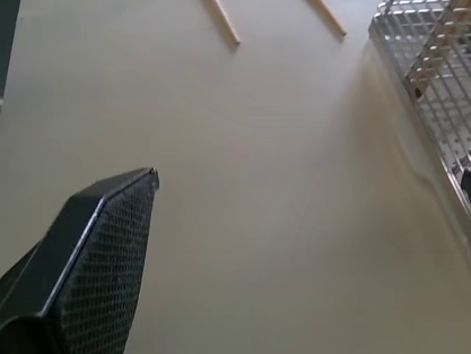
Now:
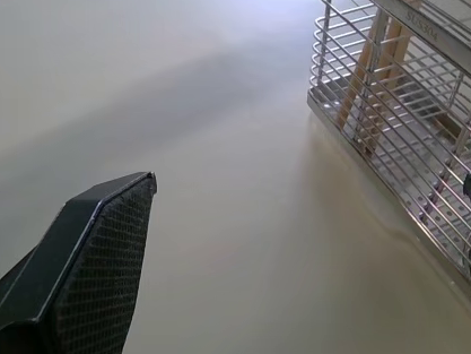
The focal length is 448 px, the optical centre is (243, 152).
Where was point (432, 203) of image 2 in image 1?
[470, 156]
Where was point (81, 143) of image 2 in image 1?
[133, 17]
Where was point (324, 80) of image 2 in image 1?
[395, 11]
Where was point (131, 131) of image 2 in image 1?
[184, 17]
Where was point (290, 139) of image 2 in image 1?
[342, 63]
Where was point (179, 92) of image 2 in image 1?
out of view
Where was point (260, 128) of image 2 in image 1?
[314, 45]
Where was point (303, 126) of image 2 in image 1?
[358, 53]
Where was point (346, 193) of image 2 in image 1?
[384, 130]
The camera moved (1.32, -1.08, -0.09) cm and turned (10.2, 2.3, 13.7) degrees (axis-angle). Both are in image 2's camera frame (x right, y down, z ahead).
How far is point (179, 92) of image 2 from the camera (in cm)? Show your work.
Same point in image 1: out of view, so can't triangulate
Depth: about 38.6 cm
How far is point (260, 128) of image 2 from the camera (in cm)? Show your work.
Same point in image 1: (314, 45)
Lens distortion: small
Without the rotation = (314, 45) rotated by (-10.2, -2.3, -13.7) degrees = (277, 115)
Parallax in x = 277 - 260 = 17 px
Pixels from centre = 277 - 243 = 34 px
Depth = (focal length * move right - pixels from centre * move ahead) / parallax = (448 * 1.32 - 34 * (-0.09)) / 17 = (591.36 - (-3.06)) / 17 = 594.42 / 17 = 35.0 cm
